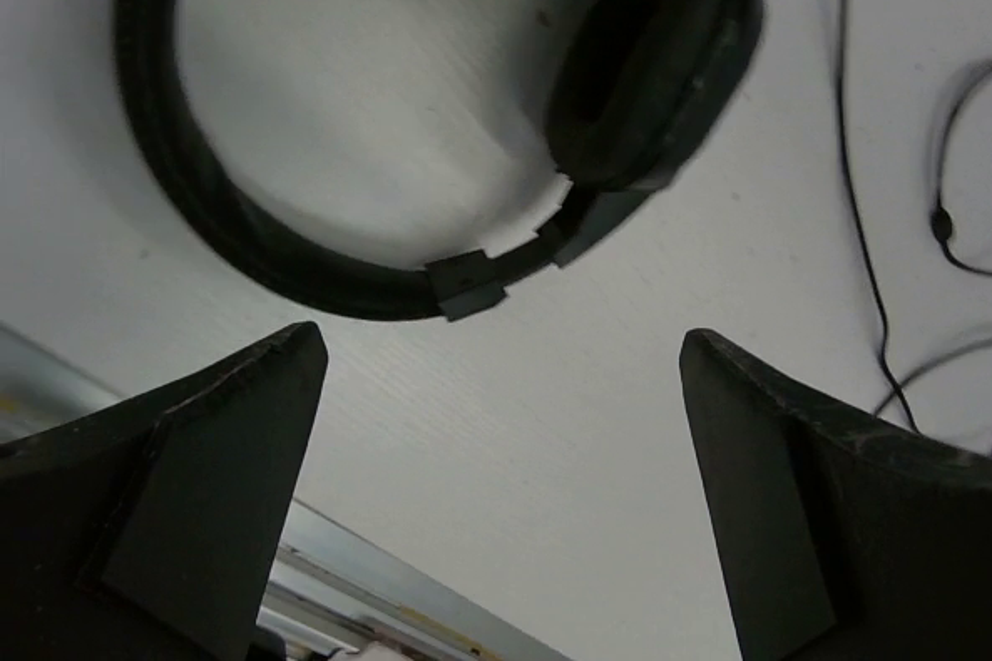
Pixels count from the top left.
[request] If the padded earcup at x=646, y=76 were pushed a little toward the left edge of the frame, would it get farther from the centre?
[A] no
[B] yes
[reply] A
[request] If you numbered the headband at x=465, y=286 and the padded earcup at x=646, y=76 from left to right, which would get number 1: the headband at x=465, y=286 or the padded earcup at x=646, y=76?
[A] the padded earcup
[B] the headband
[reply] B
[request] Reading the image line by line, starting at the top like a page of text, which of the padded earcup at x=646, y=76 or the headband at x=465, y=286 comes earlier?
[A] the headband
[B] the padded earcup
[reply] B
